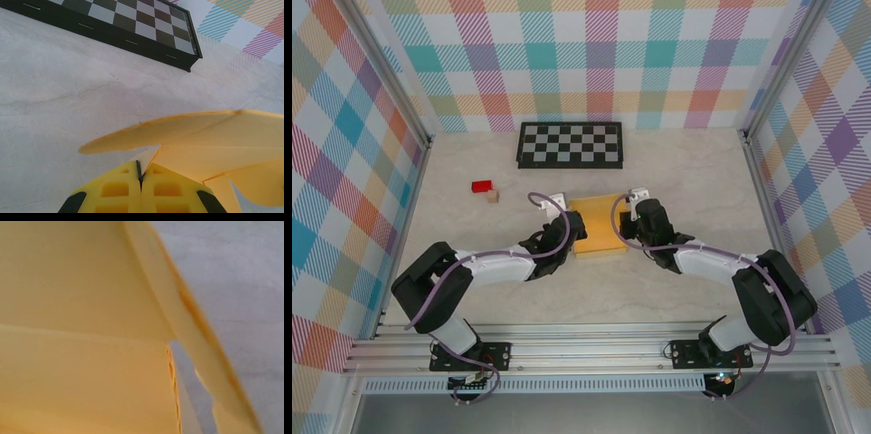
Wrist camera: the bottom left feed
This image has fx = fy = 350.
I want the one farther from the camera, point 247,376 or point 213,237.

The farther one is point 213,237.

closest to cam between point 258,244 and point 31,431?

That's point 31,431.

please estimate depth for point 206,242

Roughly 28.4 centimeters from the viewpoint.

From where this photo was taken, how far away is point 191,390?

Close to 21.2 centimeters.

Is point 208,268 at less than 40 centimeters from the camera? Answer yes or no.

yes

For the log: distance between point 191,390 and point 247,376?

About 3.6 centimeters.

